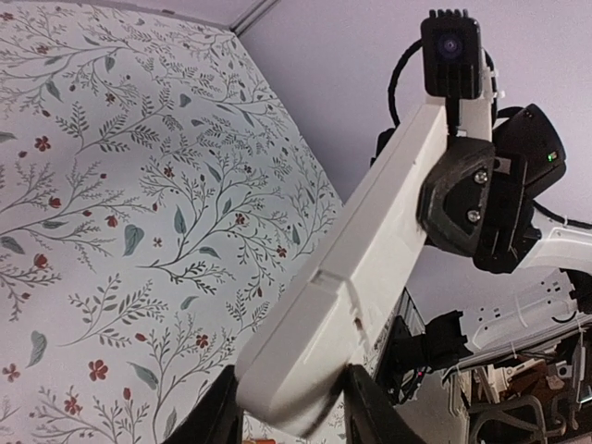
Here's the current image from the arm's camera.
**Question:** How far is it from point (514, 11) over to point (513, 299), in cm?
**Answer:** It's about 53.8 cm.

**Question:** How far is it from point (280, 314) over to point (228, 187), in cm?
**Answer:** It's about 33.7 cm.

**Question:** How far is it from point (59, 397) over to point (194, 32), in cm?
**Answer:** It's about 57.8 cm.

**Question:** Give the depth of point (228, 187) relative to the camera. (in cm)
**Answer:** Close to 39.8 cm.

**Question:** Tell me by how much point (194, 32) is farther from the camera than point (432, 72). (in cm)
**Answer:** by 33.5 cm

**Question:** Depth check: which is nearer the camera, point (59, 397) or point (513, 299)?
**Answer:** Point (59, 397) is the nearer one.

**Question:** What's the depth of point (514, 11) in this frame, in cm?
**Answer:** Point (514, 11) sits about 42.0 cm away.

